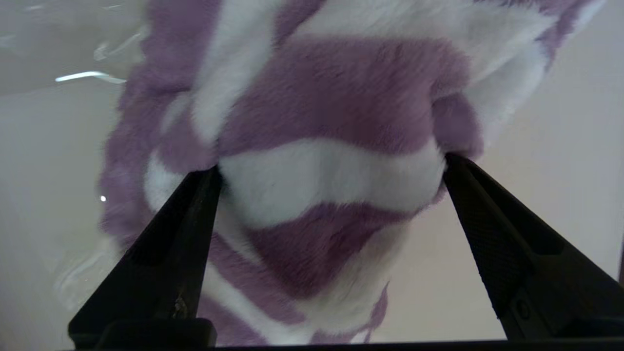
Looking at the surface at (493, 164) and the surface at (50, 134), the camera sits closer to the surface at (50, 134).
The camera depth at the surface at (33, 91) is 13.4 cm.
From the viewpoint of this photo, the surface at (140, 28) is 12.4 cm away.
Measured in 3D, the distance from the surface at (50, 134) to the surface at (140, 28) is 6.7 cm.
The camera depth at the surface at (68, 310) is 17.3 cm.
The distance from the camera to the surface at (29, 300) comes out to 16.9 cm.
The surface at (572, 49) lies at roughly 16.9 cm from the camera.
